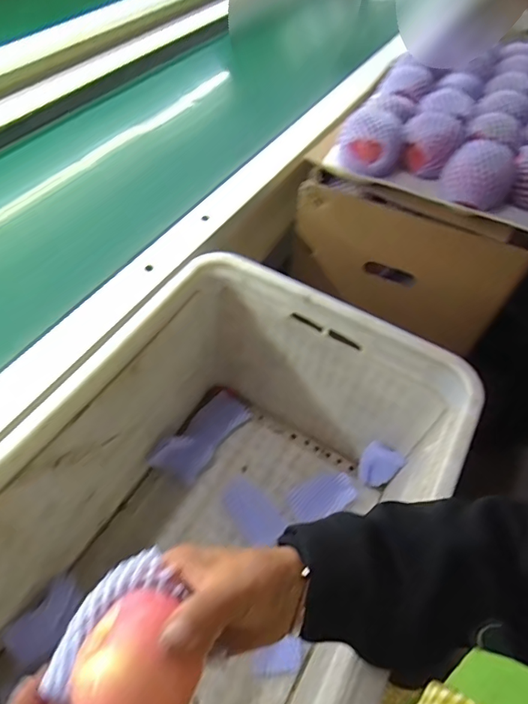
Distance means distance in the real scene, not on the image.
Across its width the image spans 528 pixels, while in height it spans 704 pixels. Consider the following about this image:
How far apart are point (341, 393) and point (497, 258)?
0.261 meters

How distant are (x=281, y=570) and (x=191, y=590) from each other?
54 mm

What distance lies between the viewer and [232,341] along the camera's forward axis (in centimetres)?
63.6

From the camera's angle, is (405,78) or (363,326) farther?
(405,78)

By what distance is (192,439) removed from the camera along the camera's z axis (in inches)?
26.51

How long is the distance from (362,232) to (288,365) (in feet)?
0.682

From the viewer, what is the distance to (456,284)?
25.66 inches

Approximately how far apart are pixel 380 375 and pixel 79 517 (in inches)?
15.30

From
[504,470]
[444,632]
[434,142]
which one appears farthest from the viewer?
[504,470]

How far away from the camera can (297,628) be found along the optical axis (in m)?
0.289

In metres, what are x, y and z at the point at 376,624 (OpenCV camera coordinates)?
(0.073, 0.176, 0.296)

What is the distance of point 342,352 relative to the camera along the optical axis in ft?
1.798

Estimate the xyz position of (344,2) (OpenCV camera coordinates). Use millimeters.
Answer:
(229, -1000, 1309)

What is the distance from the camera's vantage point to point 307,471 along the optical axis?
2.260 ft

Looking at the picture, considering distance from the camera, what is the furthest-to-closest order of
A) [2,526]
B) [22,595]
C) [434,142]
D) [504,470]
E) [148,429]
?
1. [504,470]
2. [148,429]
3. [434,142]
4. [22,595]
5. [2,526]

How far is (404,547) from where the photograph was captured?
298 millimetres

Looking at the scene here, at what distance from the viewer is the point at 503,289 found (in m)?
0.625

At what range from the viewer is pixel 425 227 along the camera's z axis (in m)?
0.591

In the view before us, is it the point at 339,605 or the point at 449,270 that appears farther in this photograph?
the point at 449,270

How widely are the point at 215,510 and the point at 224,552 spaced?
15.01 inches

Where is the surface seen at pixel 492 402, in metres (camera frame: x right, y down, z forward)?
(0.701, 0.154, 1.407)

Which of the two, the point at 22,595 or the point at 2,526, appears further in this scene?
the point at 22,595

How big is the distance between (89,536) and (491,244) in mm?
622
